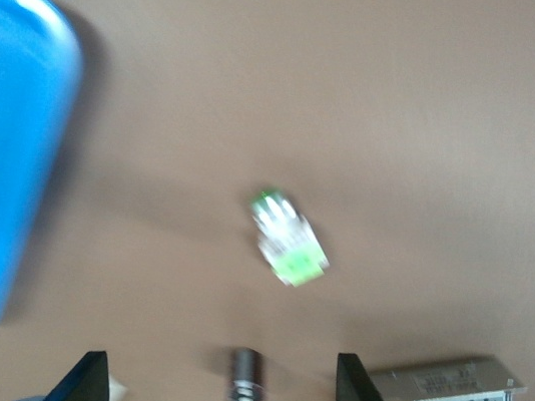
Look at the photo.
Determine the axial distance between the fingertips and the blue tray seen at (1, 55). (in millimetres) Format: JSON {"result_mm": 117}
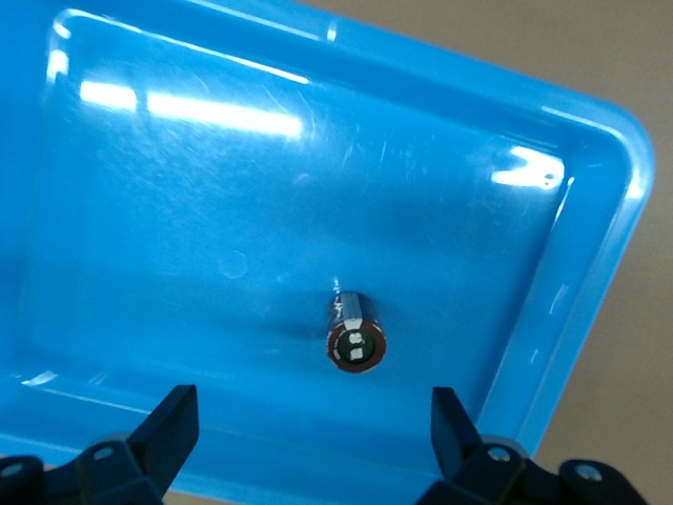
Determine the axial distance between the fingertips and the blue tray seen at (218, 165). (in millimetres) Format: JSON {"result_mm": 65}
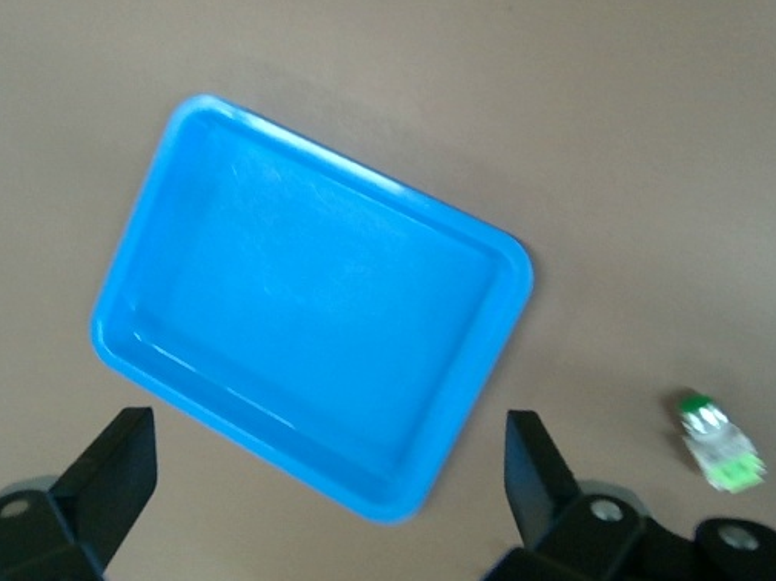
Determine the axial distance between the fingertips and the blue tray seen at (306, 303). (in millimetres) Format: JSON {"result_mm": 358}
